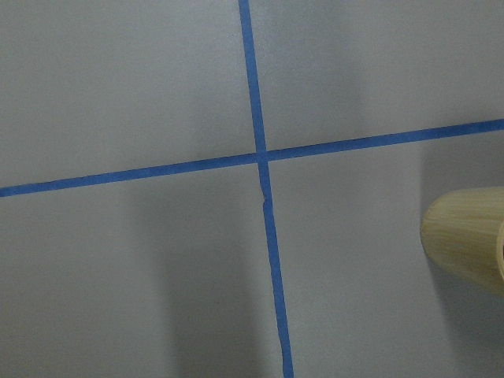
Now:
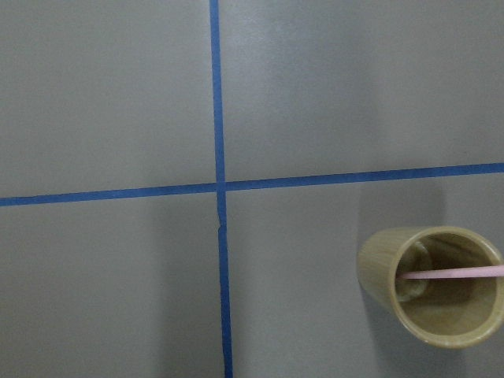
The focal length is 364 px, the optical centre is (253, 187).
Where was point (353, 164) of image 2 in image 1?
[411, 121]
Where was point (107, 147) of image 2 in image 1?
[128, 121]
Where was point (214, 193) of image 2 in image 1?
[255, 164]
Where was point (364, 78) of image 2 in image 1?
[418, 21]
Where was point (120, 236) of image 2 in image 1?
[152, 220]
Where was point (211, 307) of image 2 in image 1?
[261, 290]
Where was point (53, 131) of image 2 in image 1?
[64, 106]
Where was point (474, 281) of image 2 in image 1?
out of view
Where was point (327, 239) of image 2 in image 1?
[386, 207]
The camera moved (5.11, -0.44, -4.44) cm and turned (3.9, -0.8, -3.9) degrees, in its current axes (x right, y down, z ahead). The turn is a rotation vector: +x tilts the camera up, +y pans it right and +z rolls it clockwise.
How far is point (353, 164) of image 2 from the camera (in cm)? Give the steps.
In image 1: (411, 121)
Lens distortion: small
Corrected for the turn = (411, 121) rotated by (-3.9, 0.8, 3.9) degrees = (419, 157)
Parallax in x = 419 - 353 = 66 px
Pixels from centre = 419 - 253 = 166 px
Depth = (focal length · move right - pixels from centre · move ahead) / parallax = (364 · 5.11 - 166 · (-4.44)) / 66 = (1860.04 - (-737.04)) / 66 = 2597.08 / 66 = 39.3 cm
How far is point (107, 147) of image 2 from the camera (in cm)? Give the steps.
In image 1: (128, 121)
Lens distortion: small
Corrected for the turn = (128, 121) rotated by (-3.9, 0.8, 3.9) degrees = (139, 139)
Parallax in x = 139 - 107 = 32 px
Pixels from centre = 139 - 253 = -114 px
Depth = (focal length · move right - pixels from centre · move ahead) / parallax = (364 · 5.11 - (-114) · (-4.44)) / 32 = (1860.04 - 506.16) / 32 = 1353.88 / 32 = 42.3 cm
